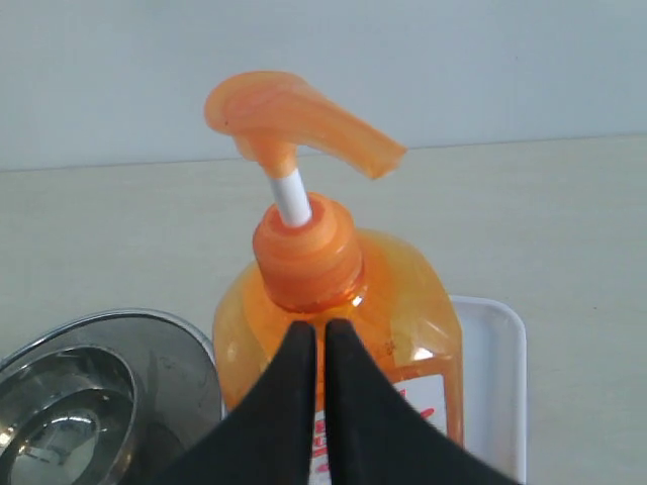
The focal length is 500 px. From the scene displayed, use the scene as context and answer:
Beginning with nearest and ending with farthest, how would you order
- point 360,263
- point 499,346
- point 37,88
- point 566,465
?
point 360,263, point 566,465, point 499,346, point 37,88

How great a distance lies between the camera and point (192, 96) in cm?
64.8

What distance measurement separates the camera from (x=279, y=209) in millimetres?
157

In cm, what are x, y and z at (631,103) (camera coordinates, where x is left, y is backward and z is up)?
(-32.9, -53.6, 12.6)

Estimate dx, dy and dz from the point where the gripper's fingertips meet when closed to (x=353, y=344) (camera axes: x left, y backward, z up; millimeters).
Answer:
(-7, 19, 7)

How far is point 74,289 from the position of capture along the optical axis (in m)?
0.563

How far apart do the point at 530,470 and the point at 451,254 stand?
0.676 feet

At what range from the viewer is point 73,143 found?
749 mm

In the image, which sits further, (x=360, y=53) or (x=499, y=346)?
(x=360, y=53)

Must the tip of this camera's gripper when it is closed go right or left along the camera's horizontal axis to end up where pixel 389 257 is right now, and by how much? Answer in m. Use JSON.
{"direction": "right", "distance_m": 0.027}

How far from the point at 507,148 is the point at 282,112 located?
53.5cm

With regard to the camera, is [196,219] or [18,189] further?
[18,189]

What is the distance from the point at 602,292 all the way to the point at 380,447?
1.365 feet

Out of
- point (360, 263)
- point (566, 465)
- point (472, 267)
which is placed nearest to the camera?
point (360, 263)

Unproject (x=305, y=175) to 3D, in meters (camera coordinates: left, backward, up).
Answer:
(0.022, -0.646, 0.060)

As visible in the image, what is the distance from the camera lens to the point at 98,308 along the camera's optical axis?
0.530 meters

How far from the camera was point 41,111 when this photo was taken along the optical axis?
720 millimetres

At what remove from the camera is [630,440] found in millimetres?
326

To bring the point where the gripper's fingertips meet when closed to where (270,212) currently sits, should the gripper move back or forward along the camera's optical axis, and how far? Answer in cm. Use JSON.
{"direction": "forward", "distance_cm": 4.8}

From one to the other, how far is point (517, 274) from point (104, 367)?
1.156 feet

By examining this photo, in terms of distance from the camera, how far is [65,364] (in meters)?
0.382

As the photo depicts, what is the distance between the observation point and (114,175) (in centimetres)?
74.9

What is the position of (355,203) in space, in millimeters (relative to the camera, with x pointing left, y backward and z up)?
(-38, -578, 21)

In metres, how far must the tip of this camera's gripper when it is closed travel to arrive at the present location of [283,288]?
0.048

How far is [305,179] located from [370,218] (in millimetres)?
126

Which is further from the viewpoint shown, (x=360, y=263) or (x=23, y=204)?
(x=23, y=204)

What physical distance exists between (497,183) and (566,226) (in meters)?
0.095
